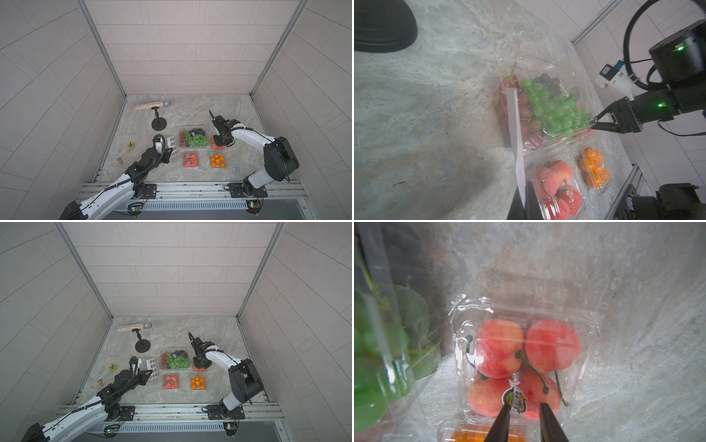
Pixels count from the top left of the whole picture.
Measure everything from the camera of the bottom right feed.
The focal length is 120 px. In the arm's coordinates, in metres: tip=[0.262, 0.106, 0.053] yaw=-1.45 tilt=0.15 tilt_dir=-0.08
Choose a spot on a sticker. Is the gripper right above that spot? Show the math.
Sticker: at (515, 399)
Spot straight below the gripper: (525, 404)
Offset right in the image ~ -0.007 m
Offset up in the image ~ 0.005 m
Image right, in the arm's axes = (cos(yaw), sin(yaw)) = (cos(-1.45), sin(-1.45)) = (0.121, -0.993)
Image up, in the arm's axes = (-sin(yaw), cos(yaw)) = (0.993, 0.121)
Move = offset right * image right + offset up * image up = -0.007 * (0.121, -0.993) + 0.005 * (0.993, 0.121) = (0.004, 0.008) m
Goal = tip + move = (0.262, 0.106) + (0.004, 0.008) = (0.266, 0.114) m
Length of the move = sqrt(0.004**2 + 0.008**2) = 0.009 m
Lined up (within 0.02 m)? 0.009 < 0.02, so yes
